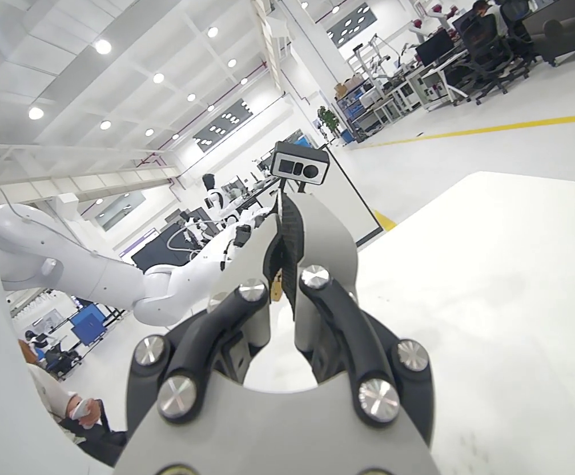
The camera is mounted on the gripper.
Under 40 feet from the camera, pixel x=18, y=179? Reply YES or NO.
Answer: YES
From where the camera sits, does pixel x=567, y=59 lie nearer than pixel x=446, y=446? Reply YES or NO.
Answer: NO
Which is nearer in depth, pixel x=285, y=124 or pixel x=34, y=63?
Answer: Pixel x=34, y=63
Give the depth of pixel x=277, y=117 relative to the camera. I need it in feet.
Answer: 21.1 feet
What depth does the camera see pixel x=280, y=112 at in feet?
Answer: 21.1 feet
